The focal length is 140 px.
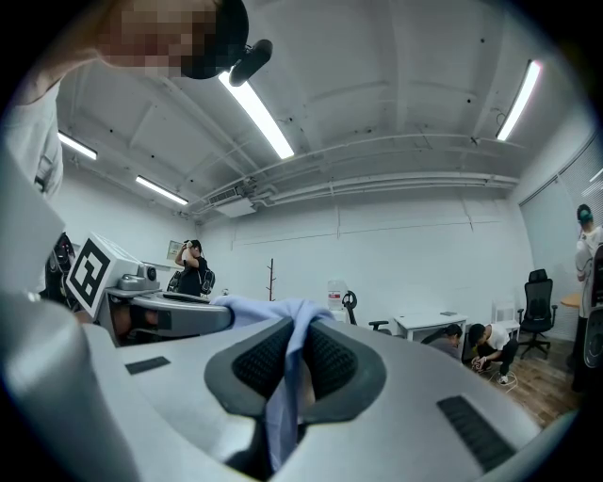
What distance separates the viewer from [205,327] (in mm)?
134

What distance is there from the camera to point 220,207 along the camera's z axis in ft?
9.155

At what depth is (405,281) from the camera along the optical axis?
5.921 ft

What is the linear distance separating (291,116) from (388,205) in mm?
2124

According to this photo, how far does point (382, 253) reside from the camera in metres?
2.043

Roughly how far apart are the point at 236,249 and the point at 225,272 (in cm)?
61.6

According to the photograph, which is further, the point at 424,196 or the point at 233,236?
the point at 233,236

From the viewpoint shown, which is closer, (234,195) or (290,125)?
(290,125)

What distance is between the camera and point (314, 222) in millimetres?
2608

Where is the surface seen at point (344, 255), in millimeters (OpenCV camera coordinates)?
(696, 200, 2258)

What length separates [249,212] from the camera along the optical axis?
2.987m

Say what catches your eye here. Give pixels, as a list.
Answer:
- cloth (282, 395)

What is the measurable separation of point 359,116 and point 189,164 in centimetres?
325.2

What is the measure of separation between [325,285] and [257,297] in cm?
135.8

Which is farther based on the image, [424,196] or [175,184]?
[175,184]

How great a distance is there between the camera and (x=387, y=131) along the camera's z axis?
1867mm

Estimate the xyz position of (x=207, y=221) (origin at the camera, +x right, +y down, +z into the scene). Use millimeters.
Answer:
(-2926, -677, 3932)

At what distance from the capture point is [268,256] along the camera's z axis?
2.773 metres
